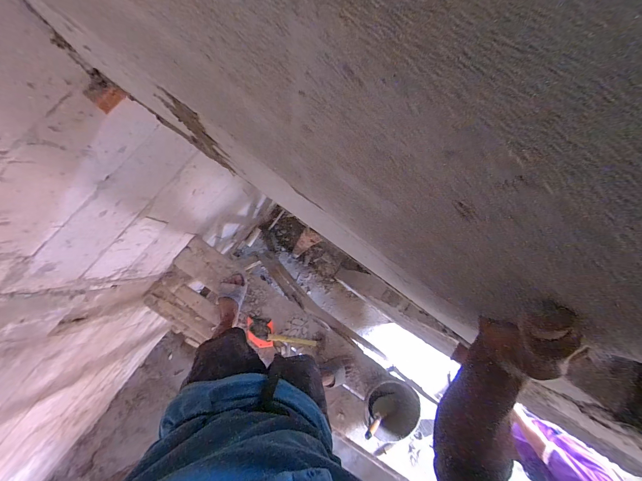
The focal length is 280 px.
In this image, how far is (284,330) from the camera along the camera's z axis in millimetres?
1376

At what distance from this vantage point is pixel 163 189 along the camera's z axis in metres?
0.867

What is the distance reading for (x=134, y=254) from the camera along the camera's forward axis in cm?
100.9

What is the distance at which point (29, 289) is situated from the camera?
0.678 m

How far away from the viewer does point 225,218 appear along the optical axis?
165.7 centimetres

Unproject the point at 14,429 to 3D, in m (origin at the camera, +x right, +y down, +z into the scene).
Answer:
(-1.314, 0.811, 1.207)

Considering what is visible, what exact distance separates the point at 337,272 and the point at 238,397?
2.154m

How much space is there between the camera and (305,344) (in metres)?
1.382

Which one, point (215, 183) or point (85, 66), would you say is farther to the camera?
point (215, 183)

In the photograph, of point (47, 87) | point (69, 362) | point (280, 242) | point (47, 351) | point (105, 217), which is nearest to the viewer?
point (47, 87)

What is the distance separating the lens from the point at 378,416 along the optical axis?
4.274 ft

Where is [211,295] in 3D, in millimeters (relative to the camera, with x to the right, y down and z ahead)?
(-532, 269, 1367)

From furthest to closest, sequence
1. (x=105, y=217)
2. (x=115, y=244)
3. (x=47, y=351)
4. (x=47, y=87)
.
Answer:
(x=47, y=351) > (x=115, y=244) > (x=105, y=217) > (x=47, y=87)

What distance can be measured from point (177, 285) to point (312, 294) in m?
1.482

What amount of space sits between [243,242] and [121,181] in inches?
73.79

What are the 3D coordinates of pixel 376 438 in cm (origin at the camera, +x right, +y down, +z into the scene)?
(25.7, 91.1, 129.5)

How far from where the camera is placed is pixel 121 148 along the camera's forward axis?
61.9 centimetres

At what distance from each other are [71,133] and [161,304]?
103.3 centimetres

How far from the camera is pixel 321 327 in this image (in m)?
1.410

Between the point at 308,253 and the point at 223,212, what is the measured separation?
1228mm

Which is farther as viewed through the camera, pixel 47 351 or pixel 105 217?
pixel 47 351

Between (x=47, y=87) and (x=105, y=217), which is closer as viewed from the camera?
(x=47, y=87)

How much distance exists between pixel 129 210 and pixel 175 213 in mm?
277
